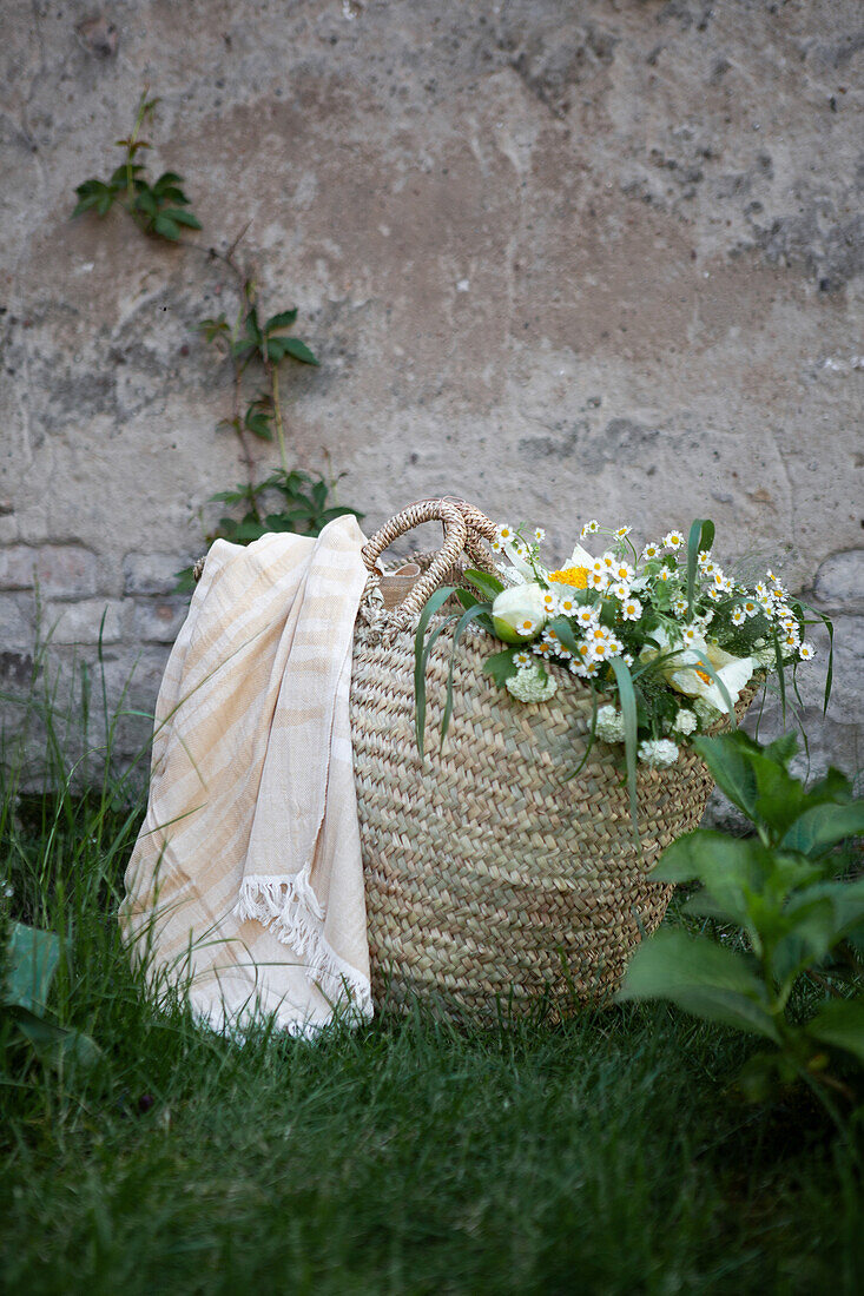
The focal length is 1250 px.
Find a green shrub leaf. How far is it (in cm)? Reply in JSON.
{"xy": [699, 982], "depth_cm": 76.2}
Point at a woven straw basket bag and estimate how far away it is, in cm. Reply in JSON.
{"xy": [494, 812], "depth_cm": 93.3}
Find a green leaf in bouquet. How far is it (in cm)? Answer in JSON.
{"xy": [628, 738], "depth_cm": 85.0}
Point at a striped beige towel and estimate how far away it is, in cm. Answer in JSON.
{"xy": [257, 793], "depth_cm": 101.4}
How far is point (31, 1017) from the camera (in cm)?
83.7
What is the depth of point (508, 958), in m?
0.959
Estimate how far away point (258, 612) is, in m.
1.045
